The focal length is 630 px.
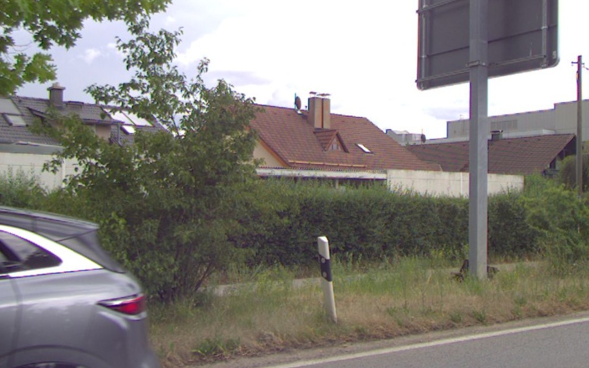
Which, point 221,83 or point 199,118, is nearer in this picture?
point 199,118

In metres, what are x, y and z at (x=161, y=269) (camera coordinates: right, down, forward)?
(-0.62, 0.38, 2.93)

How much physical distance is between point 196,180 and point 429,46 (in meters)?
7.59

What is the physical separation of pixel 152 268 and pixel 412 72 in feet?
40.0

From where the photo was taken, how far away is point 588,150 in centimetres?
3264

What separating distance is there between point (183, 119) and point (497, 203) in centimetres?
1390

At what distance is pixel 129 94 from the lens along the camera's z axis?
756 centimetres

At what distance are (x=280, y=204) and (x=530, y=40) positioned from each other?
20.9 ft

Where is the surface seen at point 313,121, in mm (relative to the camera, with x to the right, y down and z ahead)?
(1312, -4128, 44203)

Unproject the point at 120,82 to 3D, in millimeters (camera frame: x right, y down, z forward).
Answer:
(-2025, -1134, 7257)

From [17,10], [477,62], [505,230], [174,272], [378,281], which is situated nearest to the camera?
[174,272]

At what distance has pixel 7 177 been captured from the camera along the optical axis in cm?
1193

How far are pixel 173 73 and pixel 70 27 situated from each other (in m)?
2.10

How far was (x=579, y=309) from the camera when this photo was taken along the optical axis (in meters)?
8.96

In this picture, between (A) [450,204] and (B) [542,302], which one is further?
(A) [450,204]

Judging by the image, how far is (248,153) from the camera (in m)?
8.71

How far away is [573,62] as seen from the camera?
22824mm

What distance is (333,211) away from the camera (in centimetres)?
1583

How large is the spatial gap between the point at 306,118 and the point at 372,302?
36226 mm

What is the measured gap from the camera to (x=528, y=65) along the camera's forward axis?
39.4ft

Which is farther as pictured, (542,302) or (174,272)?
(542,302)

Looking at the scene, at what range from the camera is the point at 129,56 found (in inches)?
285

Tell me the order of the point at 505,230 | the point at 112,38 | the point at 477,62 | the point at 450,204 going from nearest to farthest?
the point at 112,38 → the point at 477,62 → the point at 450,204 → the point at 505,230
